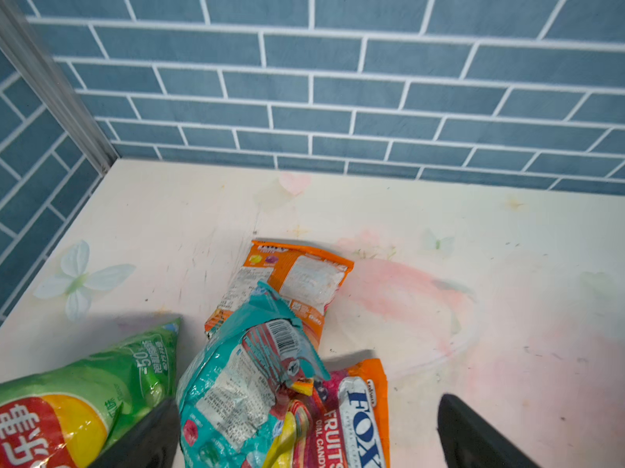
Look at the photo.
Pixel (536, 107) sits 0.36 meters from the camera.
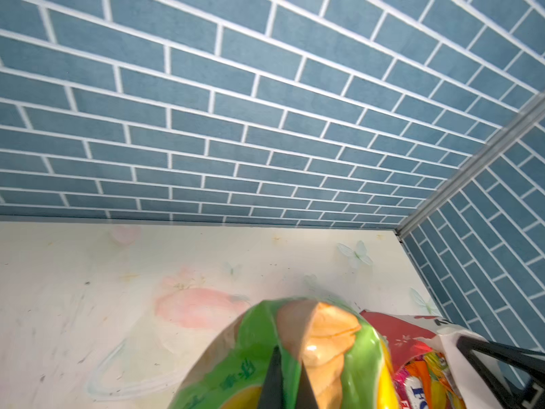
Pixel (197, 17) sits 0.31 meters from the camera.
